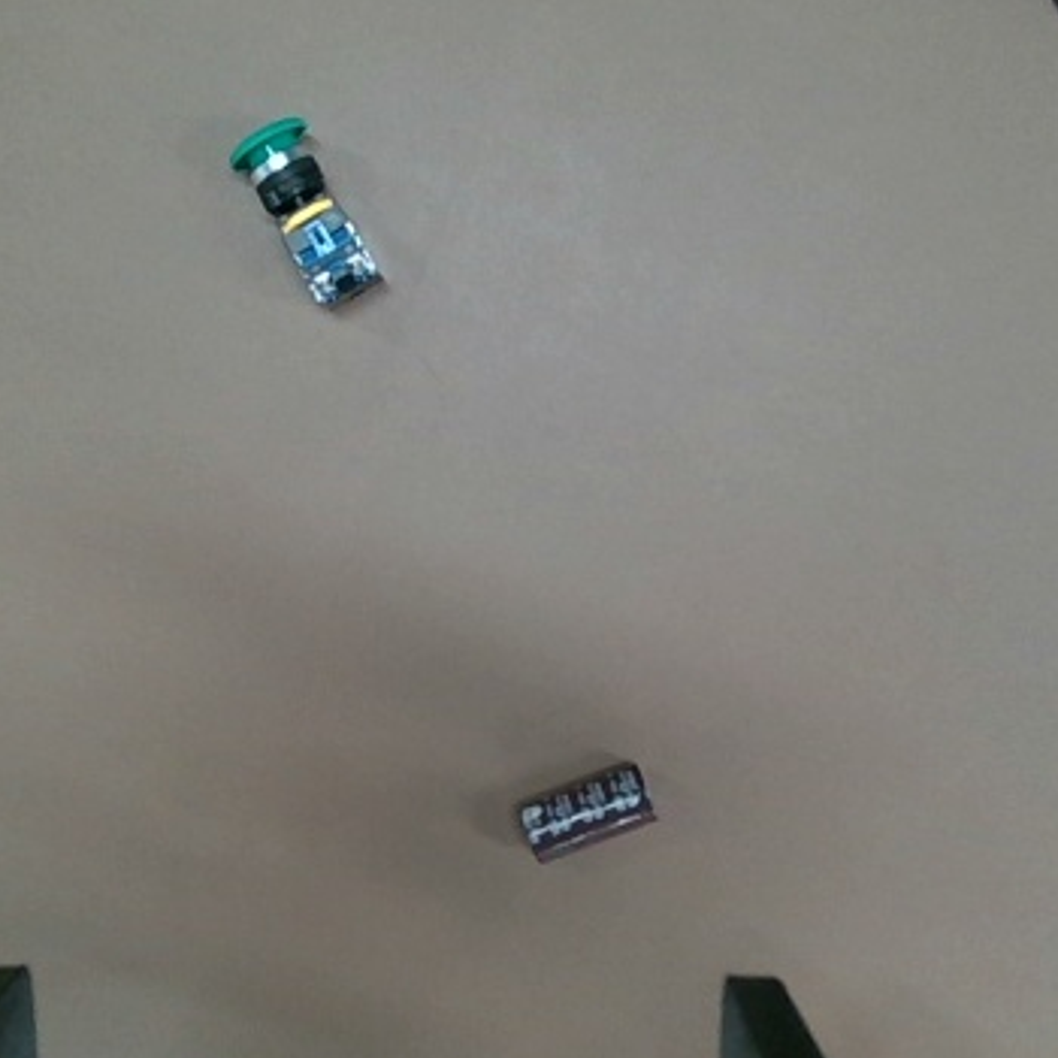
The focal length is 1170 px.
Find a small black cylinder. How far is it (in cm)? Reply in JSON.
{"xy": [587, 814], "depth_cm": 55.5}
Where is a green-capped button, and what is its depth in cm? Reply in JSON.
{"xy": [303, 207], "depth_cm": 51.0}
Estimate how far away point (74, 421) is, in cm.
55.4
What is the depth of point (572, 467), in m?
0.554
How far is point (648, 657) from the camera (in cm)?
56.7
